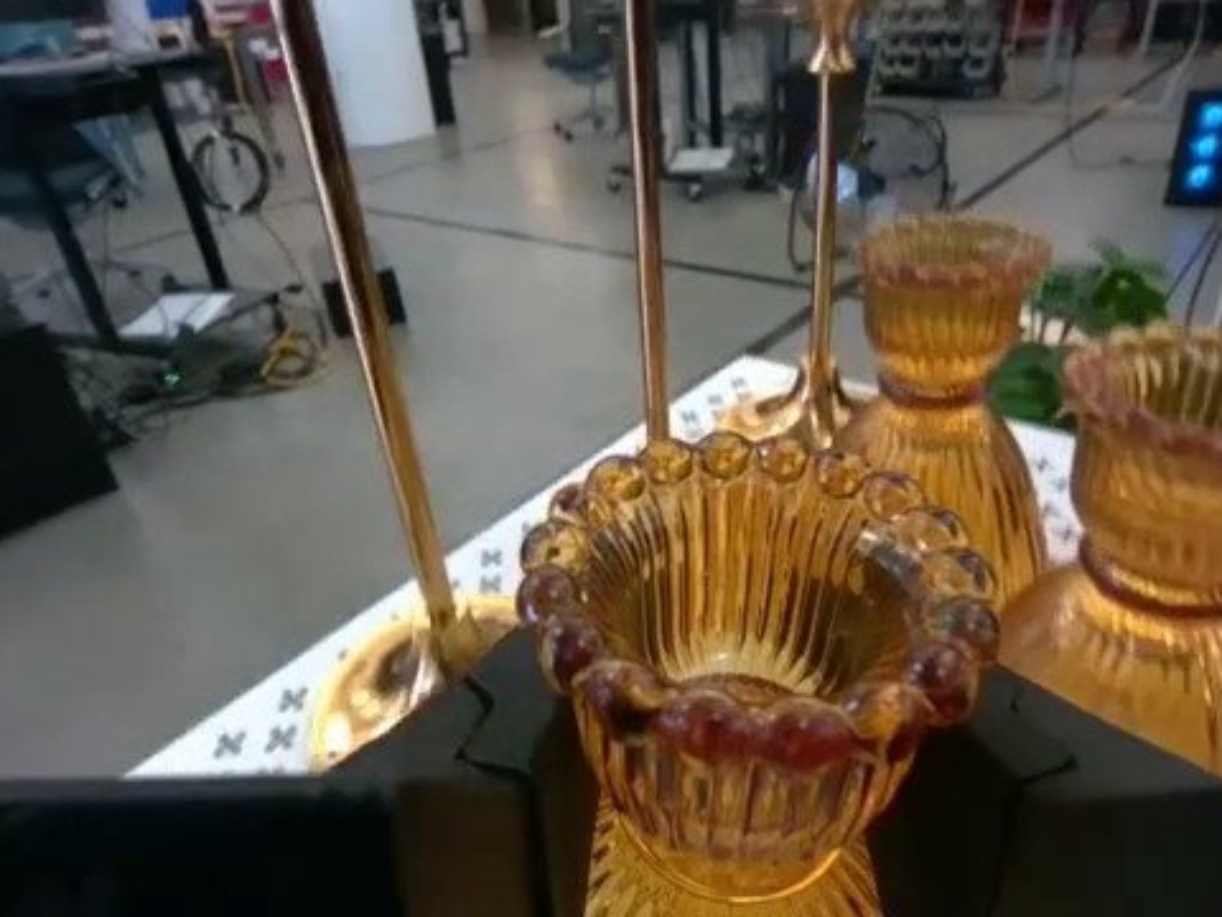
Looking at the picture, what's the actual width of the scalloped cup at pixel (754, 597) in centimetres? 4.3
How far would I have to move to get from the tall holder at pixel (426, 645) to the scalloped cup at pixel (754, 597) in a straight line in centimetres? 9.8
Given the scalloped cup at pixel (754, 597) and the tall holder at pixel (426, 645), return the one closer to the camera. scalloped cup
